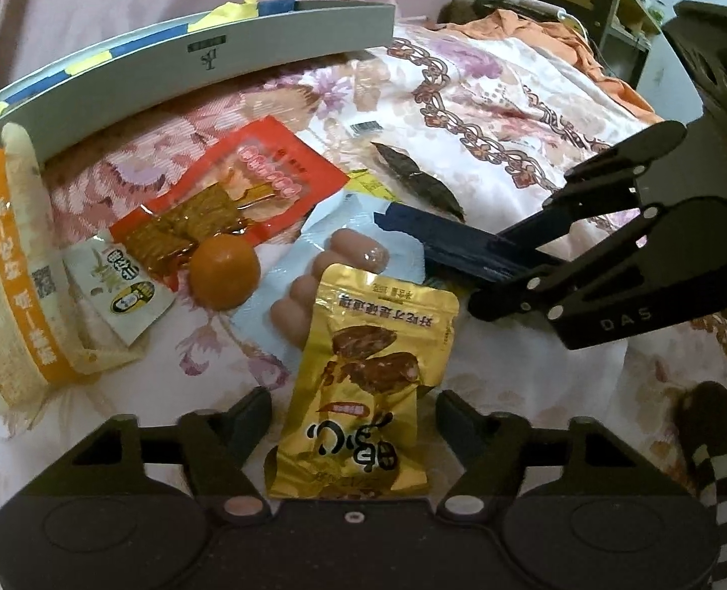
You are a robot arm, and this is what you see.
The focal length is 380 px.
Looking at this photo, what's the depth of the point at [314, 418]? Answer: 13 centimetres
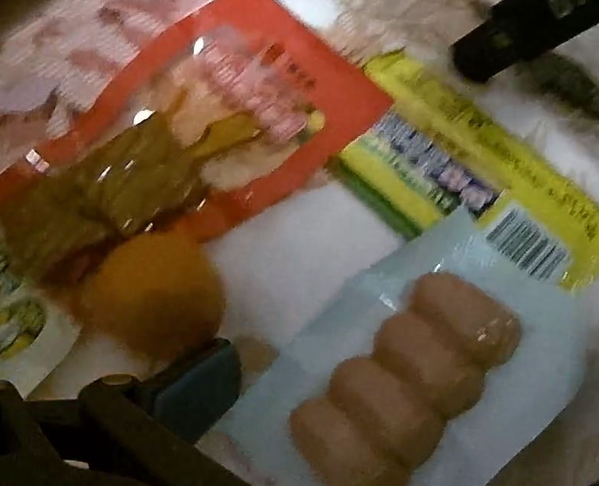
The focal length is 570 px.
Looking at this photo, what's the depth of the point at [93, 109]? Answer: 19 centimetres
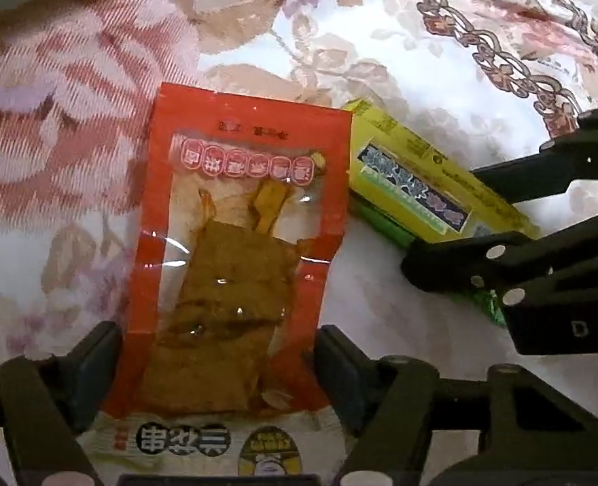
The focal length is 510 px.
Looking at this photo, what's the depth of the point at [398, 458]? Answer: 7 centimetres
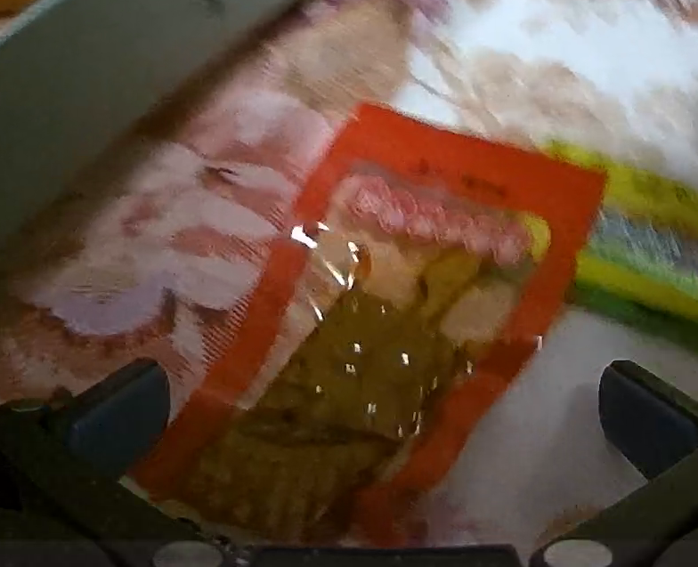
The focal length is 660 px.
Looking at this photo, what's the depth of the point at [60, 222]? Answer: 14 centimetres
